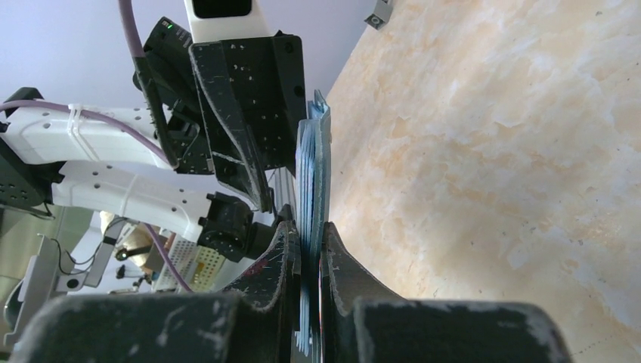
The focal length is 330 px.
- excess range of the surface at (166, 23) relative to the surface at (235, 125): 71 millimeters.
- estimated 3D distance, the surface at (246, 182) to the surface at (274, 44): 100 millimeters.
- camera proximity the surface at (246, 182) vs the surface at (593, 304): The surface at (593, 304).
- distance camera to the surface at (493, 153): 257 millimeters.
- measured depth of the surface at (274, 44): 232 millimeters.
- the surface at (563, 106) depth: 219 millimeters.
